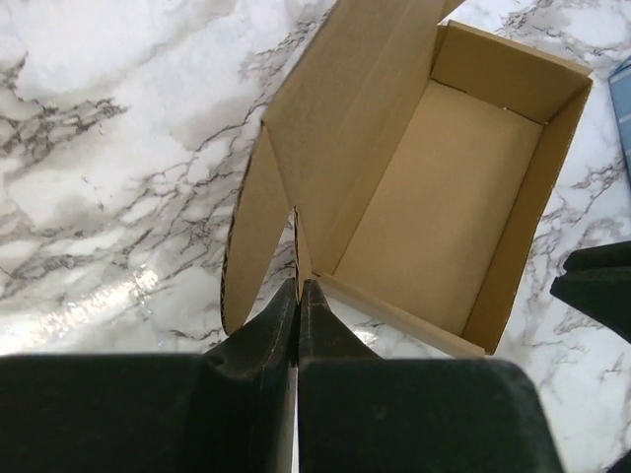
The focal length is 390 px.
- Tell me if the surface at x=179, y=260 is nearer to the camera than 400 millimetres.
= yep
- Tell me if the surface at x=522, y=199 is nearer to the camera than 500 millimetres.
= yep
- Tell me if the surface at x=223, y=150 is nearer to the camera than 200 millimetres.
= nope
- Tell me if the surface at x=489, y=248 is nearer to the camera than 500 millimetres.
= yep
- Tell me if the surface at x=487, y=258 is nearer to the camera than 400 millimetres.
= yep
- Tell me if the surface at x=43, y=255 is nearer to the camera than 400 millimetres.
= yep
